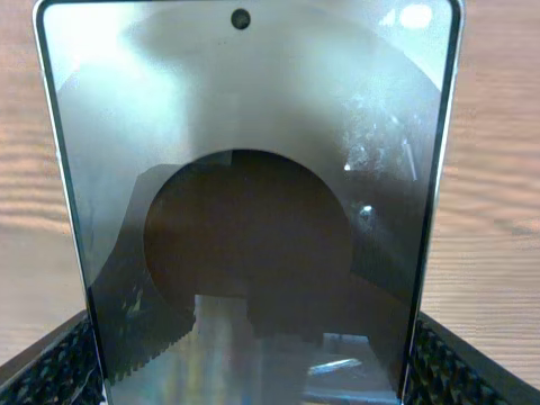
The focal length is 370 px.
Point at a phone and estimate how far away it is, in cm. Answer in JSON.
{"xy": [251, 113], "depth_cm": 7.1}
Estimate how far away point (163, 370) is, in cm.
8.8
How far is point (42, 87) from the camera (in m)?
0.28
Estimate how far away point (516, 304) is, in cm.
27.2
